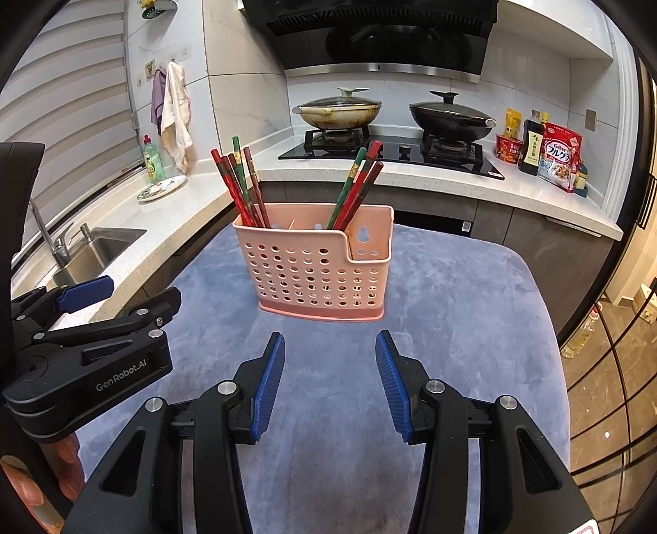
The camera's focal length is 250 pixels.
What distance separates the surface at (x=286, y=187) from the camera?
0.768 meters
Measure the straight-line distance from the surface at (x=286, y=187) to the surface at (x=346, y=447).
0.731 meters
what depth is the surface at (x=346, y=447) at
0.222 meters
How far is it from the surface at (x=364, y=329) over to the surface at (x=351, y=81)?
1.152 meters
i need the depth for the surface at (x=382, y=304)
0.346 meters
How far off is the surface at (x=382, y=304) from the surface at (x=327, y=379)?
0.127 meters
